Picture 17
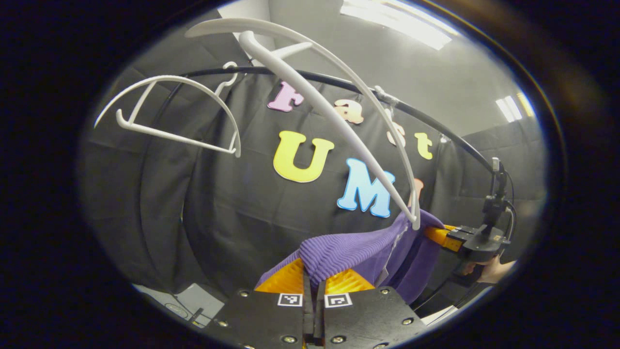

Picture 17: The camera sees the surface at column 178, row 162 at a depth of 67.6 cm.
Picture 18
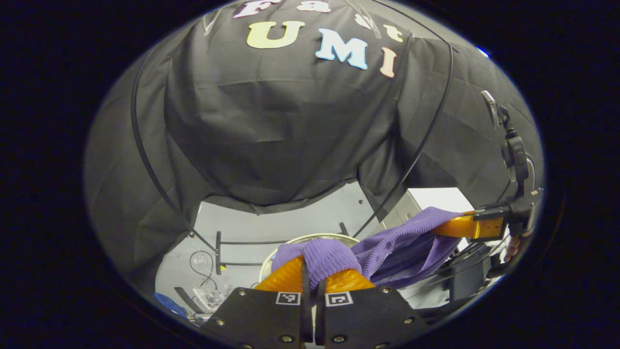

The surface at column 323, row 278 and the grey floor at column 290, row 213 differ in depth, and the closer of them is the surface at column 323, row 278.
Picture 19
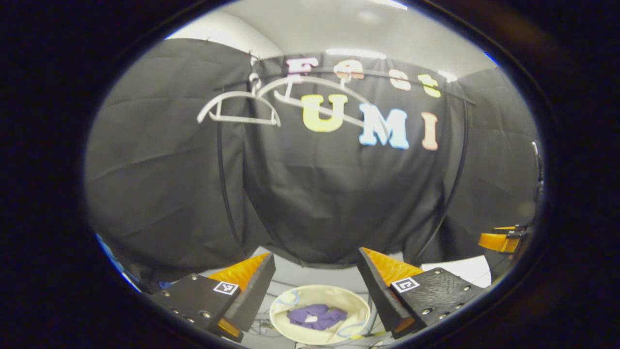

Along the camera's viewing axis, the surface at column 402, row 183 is 102.6 cm out.
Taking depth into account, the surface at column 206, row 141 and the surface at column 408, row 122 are 152.1 cm apart.
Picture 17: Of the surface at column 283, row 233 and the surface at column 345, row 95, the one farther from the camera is the surface at column 345, row 95.
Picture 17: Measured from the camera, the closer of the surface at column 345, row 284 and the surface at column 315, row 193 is the surface at column 345, row 284.
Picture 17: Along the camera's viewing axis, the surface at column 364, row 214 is 91.2 cm out.
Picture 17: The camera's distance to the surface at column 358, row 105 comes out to 103.8 cm.
